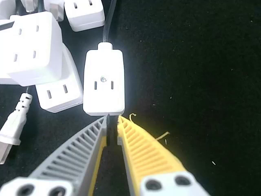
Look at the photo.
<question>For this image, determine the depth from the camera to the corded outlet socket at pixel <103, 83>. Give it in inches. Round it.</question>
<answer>5 inches</answer>
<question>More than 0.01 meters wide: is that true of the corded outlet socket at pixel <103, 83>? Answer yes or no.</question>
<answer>yes</answer>
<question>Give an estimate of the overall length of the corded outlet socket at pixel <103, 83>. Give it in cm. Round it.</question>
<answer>6 centimeters</answer>
